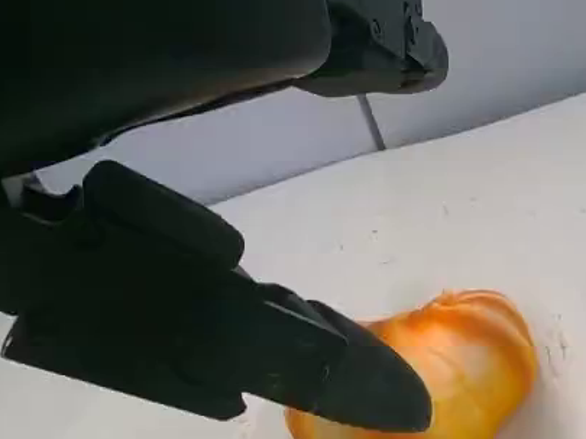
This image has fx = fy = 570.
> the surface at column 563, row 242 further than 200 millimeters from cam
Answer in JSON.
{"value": true}
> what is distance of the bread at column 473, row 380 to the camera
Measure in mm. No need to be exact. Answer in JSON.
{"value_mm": 207}
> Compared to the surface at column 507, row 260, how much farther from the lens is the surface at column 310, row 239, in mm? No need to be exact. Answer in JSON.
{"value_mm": 131}
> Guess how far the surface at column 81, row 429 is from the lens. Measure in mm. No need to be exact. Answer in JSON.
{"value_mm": 357}
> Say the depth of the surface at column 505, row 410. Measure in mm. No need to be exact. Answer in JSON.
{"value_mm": 212}
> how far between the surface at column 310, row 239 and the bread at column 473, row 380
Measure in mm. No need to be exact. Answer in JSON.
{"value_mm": 258}
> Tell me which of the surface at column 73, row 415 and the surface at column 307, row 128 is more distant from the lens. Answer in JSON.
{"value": "surface at column 307, row 128"}
